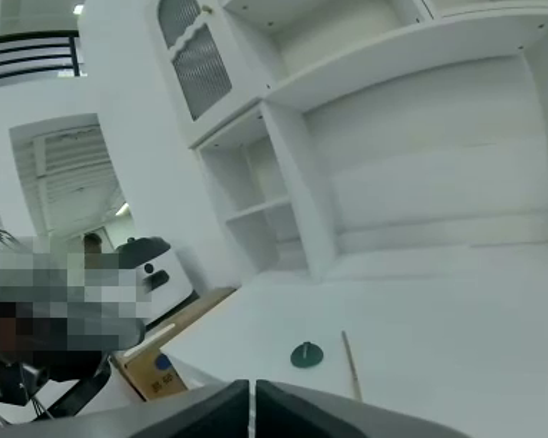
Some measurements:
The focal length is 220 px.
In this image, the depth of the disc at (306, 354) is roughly 30.5 centimeters.
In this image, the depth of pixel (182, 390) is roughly 65.9 centimeters.
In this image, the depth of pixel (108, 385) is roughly 57.5 centimeters.
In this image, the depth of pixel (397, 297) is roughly 41.3 centimeters.
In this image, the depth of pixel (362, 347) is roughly 30.3 centimeters.
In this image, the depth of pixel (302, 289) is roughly 57.7 centimeters.
